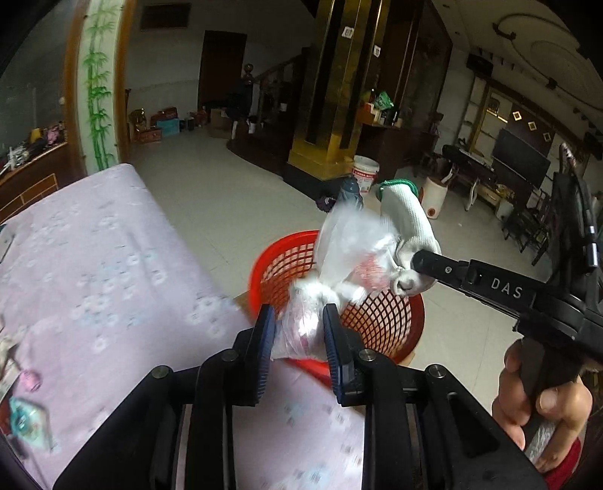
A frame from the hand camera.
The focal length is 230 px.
Q: Is the distance from the camera to the point at [113, 179] smaller than the distance from the camera to the point at [419, 271]? Write 1 for yes and 0 for no.
A: 0
Q: Is the distance from the camera to the point at [445, 166] smaller than the distance from the camera to the point at [212, 154]? Write 1 for yes and 0 for no.
A: 0
Q: Is the distance from the camera to the point at [107, 300] smaller than the distance from the camera to the point at [182, 96]? Write 1 for yes and 0 for no.
A: 1
Q: Measure how far the point at [212, 154] and the point at [107, 300] are from each other.
A: ~288.3 centimeters
Q: Does the point at [418, 302] fall at a range of less than 10 centimeters from the camera? Write 1 for yes and 0 for no.
A: 0
